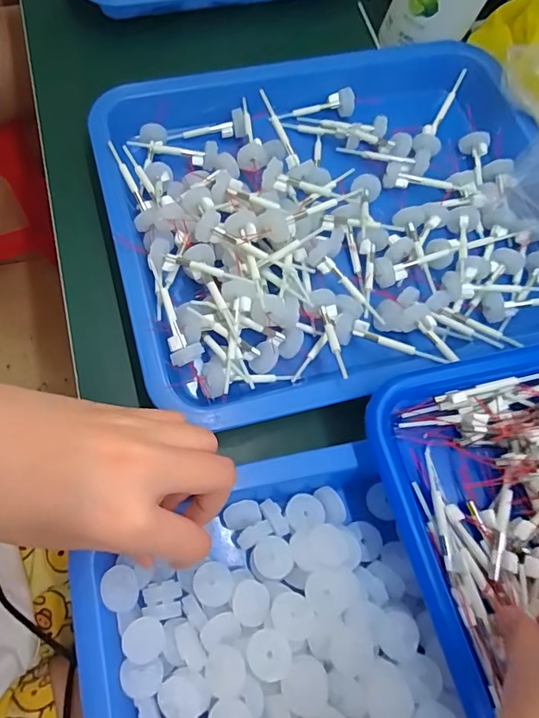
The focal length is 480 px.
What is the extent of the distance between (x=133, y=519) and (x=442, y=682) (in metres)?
0.19

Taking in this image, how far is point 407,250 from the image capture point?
14.08 inches

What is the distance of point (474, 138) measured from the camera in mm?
403

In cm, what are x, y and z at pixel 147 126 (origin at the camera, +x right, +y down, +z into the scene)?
(-9.6, -17.7, 33.8)

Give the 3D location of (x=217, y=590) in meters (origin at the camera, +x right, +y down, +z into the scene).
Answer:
(-0.033, 0.119, 0.257)

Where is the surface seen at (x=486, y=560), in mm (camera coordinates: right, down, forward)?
(100, 98, 271)

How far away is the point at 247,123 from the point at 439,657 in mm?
355

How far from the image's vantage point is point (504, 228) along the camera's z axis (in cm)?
38.7

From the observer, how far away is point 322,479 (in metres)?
0.29

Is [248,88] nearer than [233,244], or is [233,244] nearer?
[233,244]

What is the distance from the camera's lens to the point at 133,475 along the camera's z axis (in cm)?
18.9

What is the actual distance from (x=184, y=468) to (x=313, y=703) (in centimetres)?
13.0

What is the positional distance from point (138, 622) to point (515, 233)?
360 mm

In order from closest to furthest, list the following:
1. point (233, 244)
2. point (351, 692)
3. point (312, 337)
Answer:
point (351, 692), point (233, 244), point (312, 337)

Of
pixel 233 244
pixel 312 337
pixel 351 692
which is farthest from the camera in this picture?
pixel 312 337

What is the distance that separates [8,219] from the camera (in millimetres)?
1142

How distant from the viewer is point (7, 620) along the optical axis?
38.0 cm

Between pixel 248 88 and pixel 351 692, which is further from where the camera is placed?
pixel 248 88

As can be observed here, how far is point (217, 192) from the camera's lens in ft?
1.06

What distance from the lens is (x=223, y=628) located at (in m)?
0.25

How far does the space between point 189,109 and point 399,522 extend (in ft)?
1.06

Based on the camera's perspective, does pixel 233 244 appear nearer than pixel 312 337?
Yes

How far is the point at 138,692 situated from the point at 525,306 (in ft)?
1.09
